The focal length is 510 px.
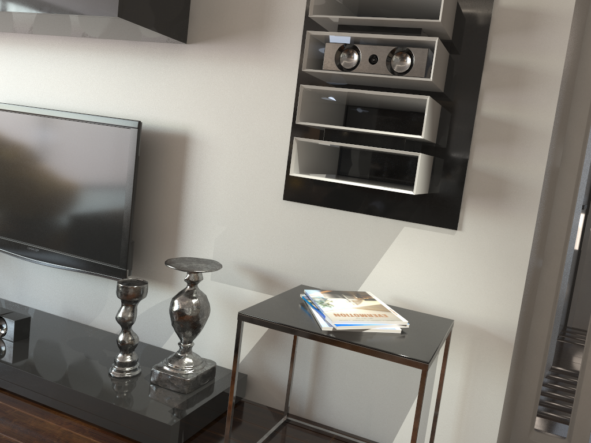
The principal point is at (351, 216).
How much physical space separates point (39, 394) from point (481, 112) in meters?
1.93

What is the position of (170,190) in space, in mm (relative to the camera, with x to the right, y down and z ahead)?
(-796, -114, 2235)

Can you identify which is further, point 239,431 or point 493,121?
point 239,431

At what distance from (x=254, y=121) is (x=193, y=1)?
585 mm

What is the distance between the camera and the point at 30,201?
234cm

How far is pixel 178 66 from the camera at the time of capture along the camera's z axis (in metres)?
2.18

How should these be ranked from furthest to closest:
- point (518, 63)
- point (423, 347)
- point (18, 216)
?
point (18, 216) > point (518, 63) > point (423, 347)

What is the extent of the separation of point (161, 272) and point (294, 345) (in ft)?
2.41

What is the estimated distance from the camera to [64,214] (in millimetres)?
2272

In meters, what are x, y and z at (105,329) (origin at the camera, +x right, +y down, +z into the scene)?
(-1.17, 0.54, 2.41)

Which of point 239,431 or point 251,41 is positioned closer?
point 239,431

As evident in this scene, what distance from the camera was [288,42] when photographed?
6.55 ft

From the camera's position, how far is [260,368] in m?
2.14

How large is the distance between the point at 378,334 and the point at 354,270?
0.46 m

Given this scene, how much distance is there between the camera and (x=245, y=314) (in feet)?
5.09

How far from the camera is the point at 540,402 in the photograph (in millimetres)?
2046

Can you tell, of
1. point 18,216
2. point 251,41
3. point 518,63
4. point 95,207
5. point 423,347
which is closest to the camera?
point 423,347

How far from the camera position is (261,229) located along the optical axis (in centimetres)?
209

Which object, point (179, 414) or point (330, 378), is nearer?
point (179, 414)

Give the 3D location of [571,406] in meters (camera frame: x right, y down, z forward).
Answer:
(0.87, 0.75, 2.01)

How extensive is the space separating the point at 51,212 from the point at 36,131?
37 centimetres

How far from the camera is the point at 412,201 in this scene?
1.85 m

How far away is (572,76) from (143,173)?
1816 mm
